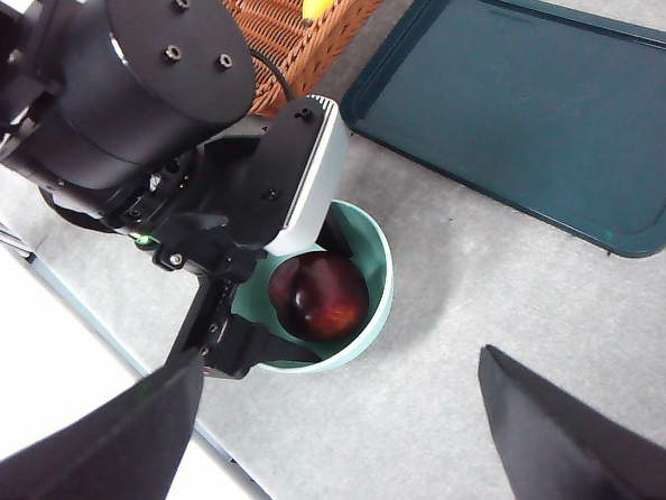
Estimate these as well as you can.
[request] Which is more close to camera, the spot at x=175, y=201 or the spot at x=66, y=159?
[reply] The spot at x=66, y=159.
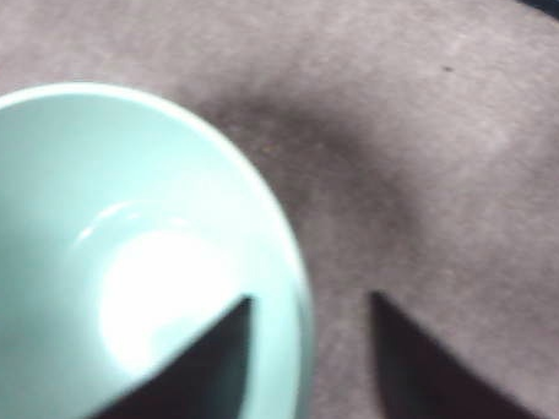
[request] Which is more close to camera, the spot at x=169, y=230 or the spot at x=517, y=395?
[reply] The spot at x=517, y=395.
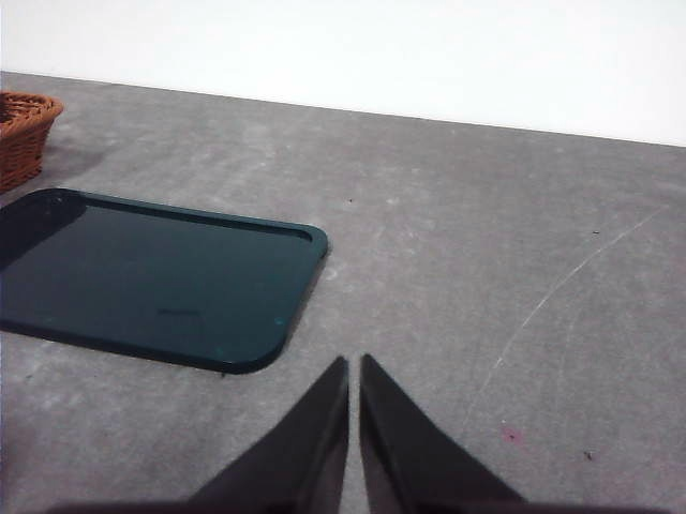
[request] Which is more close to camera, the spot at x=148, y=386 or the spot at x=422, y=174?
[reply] The spot at x=148, y=386.
